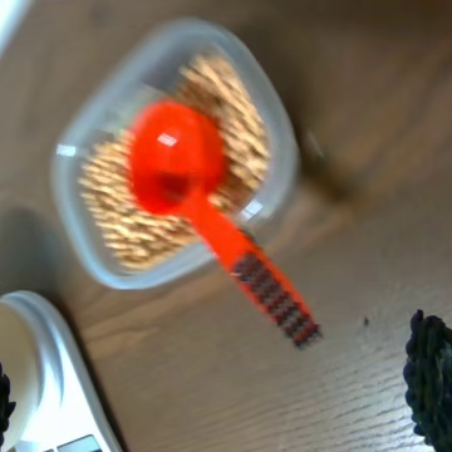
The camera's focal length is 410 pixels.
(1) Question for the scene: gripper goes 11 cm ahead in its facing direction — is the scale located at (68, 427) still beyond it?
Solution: yes
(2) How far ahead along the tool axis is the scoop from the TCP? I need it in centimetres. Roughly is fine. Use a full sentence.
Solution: The forward offset of the scoop from the gripper's fingertips along the gripper's axis is 16 cm.
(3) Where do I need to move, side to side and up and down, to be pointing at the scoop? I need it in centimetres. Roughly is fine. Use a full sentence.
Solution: To aim the arm at the scoop, jog it 1 cm to the left and 0 cm up.
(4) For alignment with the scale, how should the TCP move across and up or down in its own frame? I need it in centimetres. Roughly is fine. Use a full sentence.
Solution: For a straight-on approach to the scale, shift the end effector 12 cm to the left and 26 cm down.
